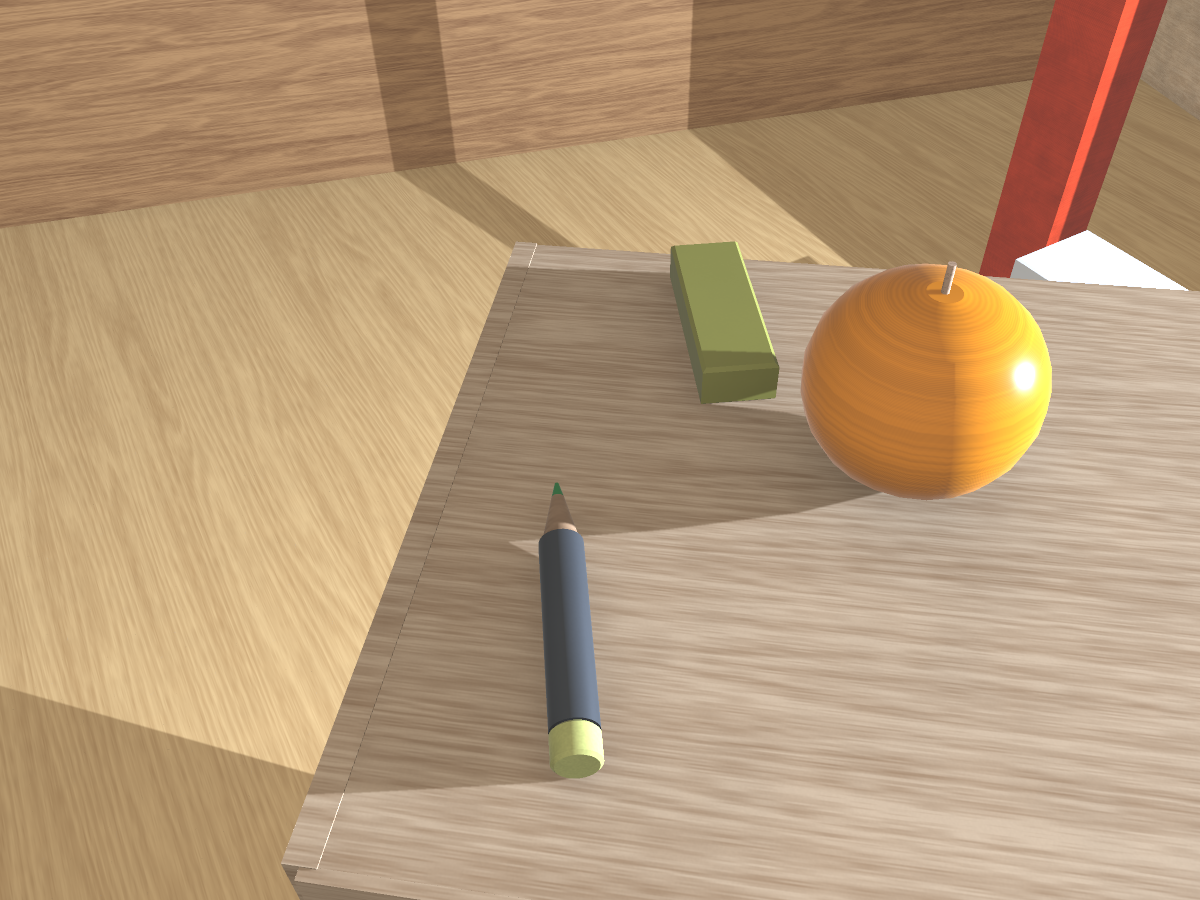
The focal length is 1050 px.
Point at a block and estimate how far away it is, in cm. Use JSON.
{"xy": [722, 324], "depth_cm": 39.3}
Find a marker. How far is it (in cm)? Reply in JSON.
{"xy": [568, 647], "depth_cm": 29.4}
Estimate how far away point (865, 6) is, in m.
3.409
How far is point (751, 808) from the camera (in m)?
0.274
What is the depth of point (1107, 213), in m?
3.131
